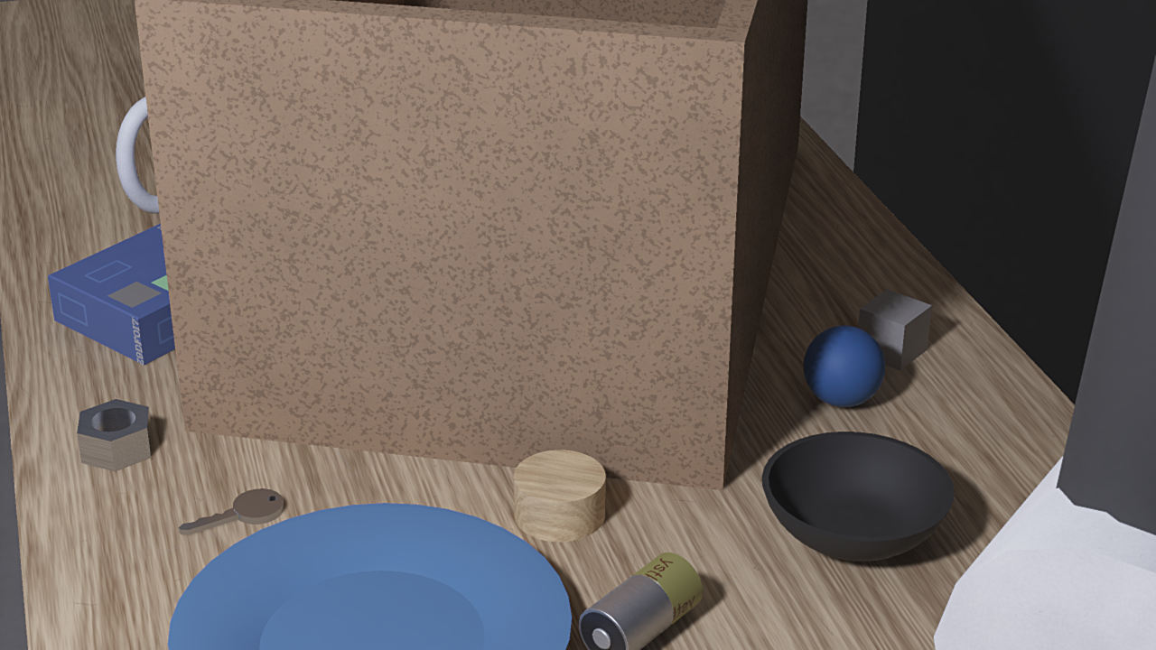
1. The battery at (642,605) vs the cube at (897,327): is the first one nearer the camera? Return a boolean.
true
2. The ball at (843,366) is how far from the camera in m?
approximately 0.940 metres
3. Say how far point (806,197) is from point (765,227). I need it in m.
approximately 0.161 metres
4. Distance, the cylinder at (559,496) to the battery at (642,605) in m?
approximately 0.086 metres
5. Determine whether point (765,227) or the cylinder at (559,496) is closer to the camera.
the cylinder at (559,496)
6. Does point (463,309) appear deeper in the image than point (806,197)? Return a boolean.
false
